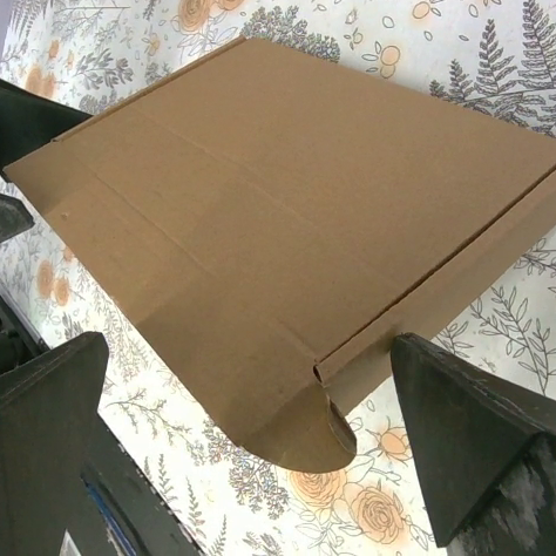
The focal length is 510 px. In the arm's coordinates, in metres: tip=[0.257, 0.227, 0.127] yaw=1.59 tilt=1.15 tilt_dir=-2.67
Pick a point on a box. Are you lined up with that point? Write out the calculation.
Box: pixel (292, 209)
Spot straight below the gripper: (249, 342)
Offset right in the image ≈ -0.009 m, ignoring height (the point only appears right of the landing spot because of the viewpoint)
Offset up in the image ≈ 0.046 m
Image right, in the arm's axes = (cos(yaw), sin(yaw)) = (cos(1.59), sin(1.59)) = (-0.019, 1.000)
Image up, in the arm's axes = (-sin(yaw), cos(yaw)) = (-1.000, -0.019)
Move = offset right · image right + offset up · image up = -0.009 · (-0.019, 1.000) + 0.046 · (-1.000, -0.019) = (-0.046, -0.010) m
Target = tip + move = (0.257, 0.227) + (-0.046, -0.010) = (0.211, 0.217) m
Distance to move = √((-0.046)² + (-0.010)²) = 0.047 m
Lined up (within 0.02 m)? 0.047 ≥ 0.02, so no
